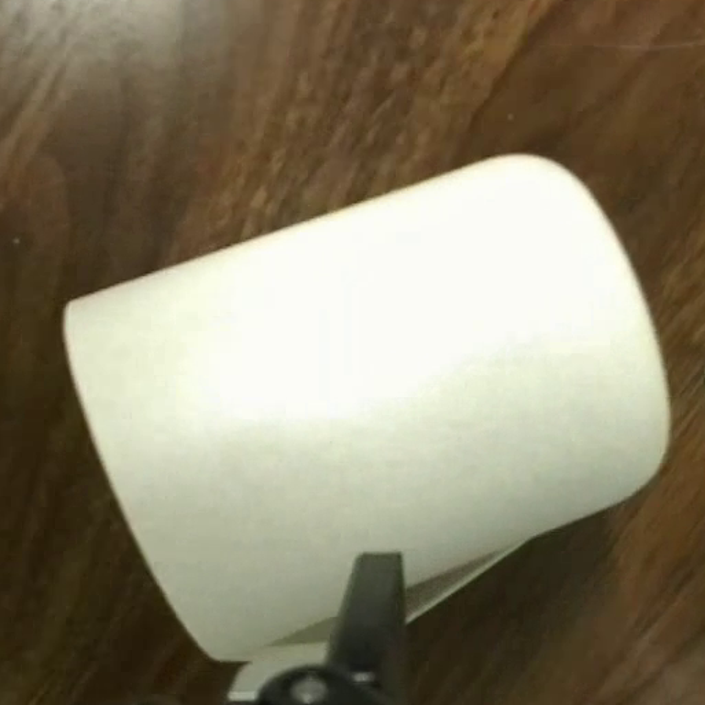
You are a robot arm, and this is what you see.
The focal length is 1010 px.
Query: Quick one: is the cup at (x=370, y=385) under 4.8 centimetres wide?
Result: nope
Query: How far into the scene is the cup at (x=370, y=385), counting from the camera? Use a full sentence.
Result: Measured from the camera, the cup at (x=370, y=385) is 17.7 centimetres away.
